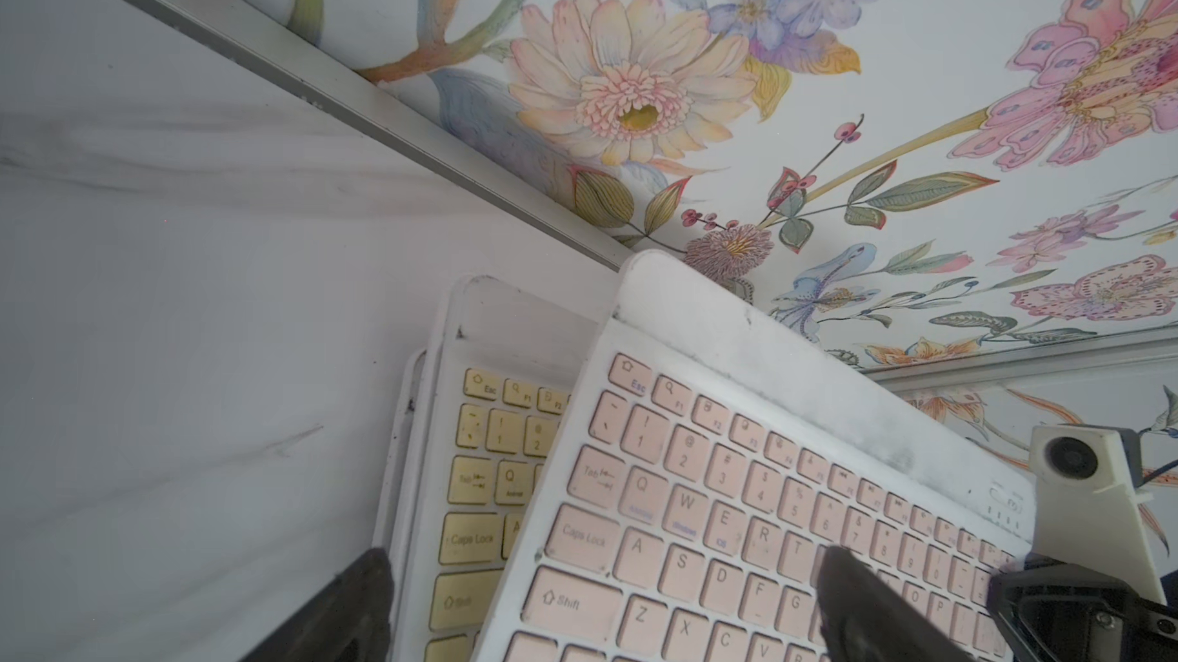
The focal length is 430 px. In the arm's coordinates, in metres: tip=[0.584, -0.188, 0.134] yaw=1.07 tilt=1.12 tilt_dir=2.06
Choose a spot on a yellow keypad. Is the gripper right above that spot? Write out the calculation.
Yellow keypad: pixel (483, 486)
Spot straight below the gripper: (528, 564)
Gap right in the image ≈ 0.011 m (measured in the arm's xy plane; from this camera angle, the point appears left of the landing spot)
Gap up in the image ≈ 0.020 m
Image right, in the arm's axes = (cos(yaw), sin(yaw)) = (cos(1.07), sin(1.07)) = (0.480, 0.877)
Image up, in the arm's axes = (-sin(yaw), cos(yaw)) = (-0.877, 0.480)
Move = gap right · image right + gap up · image up = 0.011 · (0.480, 0.877) + 0.020 · (-0.877, 0.480) = (-0.012, 0.019) m
Goal = tip + move = (0.584, -0.188) + (-0.012, 0.019) = (0.572, -0.169) m
Distance to move = √((-0.012)² + 0.019²) = 0.022 m
Lined up (within 0.02 m)? 0.022 ≥ 0.02, so no
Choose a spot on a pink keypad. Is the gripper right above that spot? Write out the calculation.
Pink keypad: pixel (731, 520)
Spot straight below the gripper: (528, 564)
Gap right in the image ≈ 0.061 m
Gap up in the image ≈ 0.009 m
Image right, in the arm's axes = (cos(yaw), sin(yaw)) = (cos(1.07), sin(1.07)) = (0.480, 0.877)
Image up, in the arm's axes = (-sin(yaw), cos(yaw)) = (-0.877, 0.480)
Move = gap right · image right + gap up · image up = 0.061 · (0.480, 0.877) + 0.009 · (-0.877, 0.480) = (0.021, 0.058) m
Goal = tip + move = (0.584, -0.188) + (0.021, 0.058) = (0.605, -0.130) m
Distance to move = √(0.021² + 0.058²) = 0.062 m
Lined up (within 0.02 m)? 0.062 ≥ 0.02, so no
